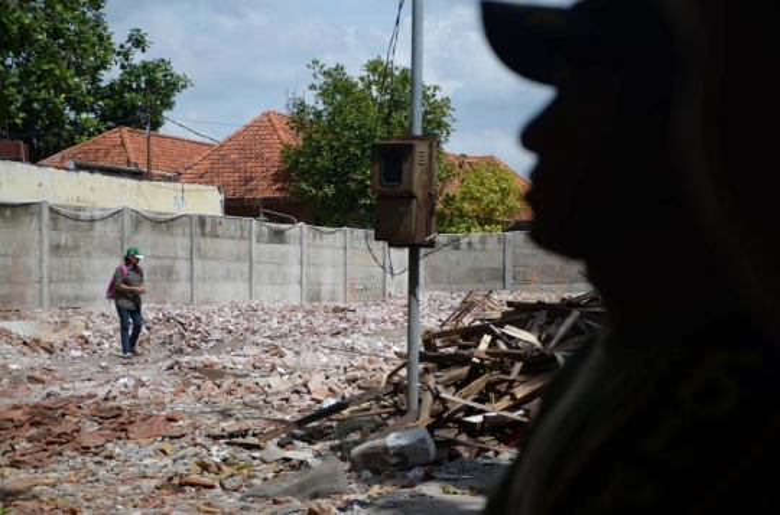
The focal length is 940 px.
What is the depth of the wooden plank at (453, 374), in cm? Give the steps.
Edge pixels: (436, 383), (470, 367)
Actual size ≈ 37.0 cm
Apparent size = √((470 − 436)² + (383 − 367)²) = 38 px
Depth = focal length × actual size ÷ apparent size = 940 × 37.0 ÷ 38 = 915.3 cm
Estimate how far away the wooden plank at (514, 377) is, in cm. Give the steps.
Edge pixels: (520, 361), (507, 389)
Actual size ≈ 29.3 cm
Apparent size = √((520 − 507)² + (389 − 361)²) = 31 px
Depth = focal length × actual size ÷ apparent size = 940 × 29.3 ÷ 31 = 888.5 cm
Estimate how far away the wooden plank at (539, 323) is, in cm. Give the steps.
Edge pixels: (543, 309), (534, 336)
Actual size ≈ 29.1 cm
Apparent size = √((543 − 534)² + (336 − 309)²) = 28 px
Depth = focal length × actual size ÷ apparent size = 940 × 29.1 ÷ 28 = 976.9 cm
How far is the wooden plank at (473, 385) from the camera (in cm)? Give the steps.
Edge pixels: (457, 397), (490, 374)
Actual size ≈ 37.1 cm
Apparent size = √((490 − 457)² + (397 − 374)²) = 40 px
Depth = focal length × actual size ÷ apparent size = 940 × 37.1 ÷ 40 = 871.9 cm
